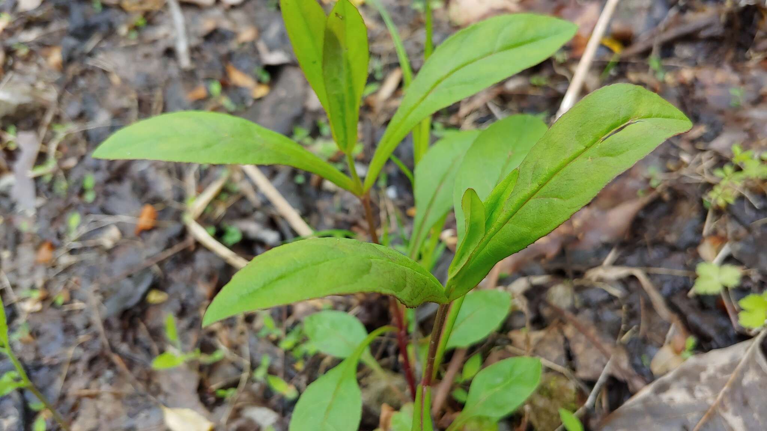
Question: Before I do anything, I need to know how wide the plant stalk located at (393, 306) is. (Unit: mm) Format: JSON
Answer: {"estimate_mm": 3}

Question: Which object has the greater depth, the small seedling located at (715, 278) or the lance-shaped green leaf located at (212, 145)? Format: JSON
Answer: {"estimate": "small seedling"}

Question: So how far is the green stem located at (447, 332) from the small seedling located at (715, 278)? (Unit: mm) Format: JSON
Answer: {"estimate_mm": 90}

